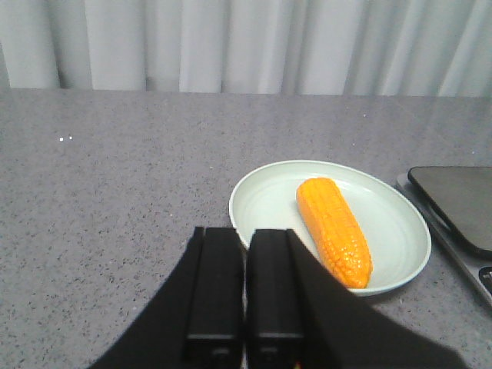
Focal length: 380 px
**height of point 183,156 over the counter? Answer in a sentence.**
Its height is 0.000m.

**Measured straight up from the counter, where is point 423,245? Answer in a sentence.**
It's 0.022m up.

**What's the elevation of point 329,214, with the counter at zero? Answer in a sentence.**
It's 0.037m up.

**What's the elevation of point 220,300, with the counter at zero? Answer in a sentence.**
It's 0.190m up.

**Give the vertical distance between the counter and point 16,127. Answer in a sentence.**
Its height is 0.000m.

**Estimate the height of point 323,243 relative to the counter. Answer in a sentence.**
Its height is 0.025m.

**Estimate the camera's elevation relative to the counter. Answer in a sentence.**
It's 0.258m up.

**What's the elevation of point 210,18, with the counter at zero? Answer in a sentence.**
Its height is 0.129m.

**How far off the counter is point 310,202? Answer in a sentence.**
Its height is 0.034m.

